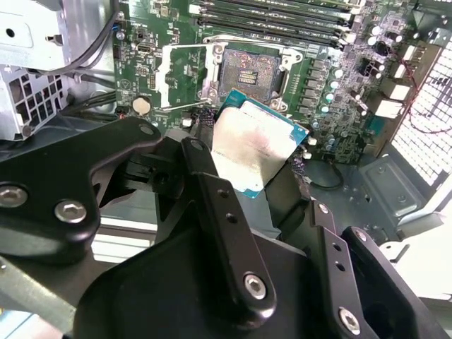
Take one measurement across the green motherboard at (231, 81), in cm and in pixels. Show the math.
True size ≈ 28.5 cm
Edge pixels: (116, 81), (381, 81)
Apparent size = 381 − 116 = 265 px
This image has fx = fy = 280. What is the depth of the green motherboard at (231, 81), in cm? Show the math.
Depth = focal length × true size / apparent size = 280 × 28.5 / 265 = 30.1 cm
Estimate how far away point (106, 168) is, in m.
0.083
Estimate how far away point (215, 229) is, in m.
0.072
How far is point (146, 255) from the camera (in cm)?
6.5
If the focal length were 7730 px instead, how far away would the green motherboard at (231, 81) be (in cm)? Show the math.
Depth = focal length × true size / apparent size = 7730 × 28.5 / 265 = 831.3 cm
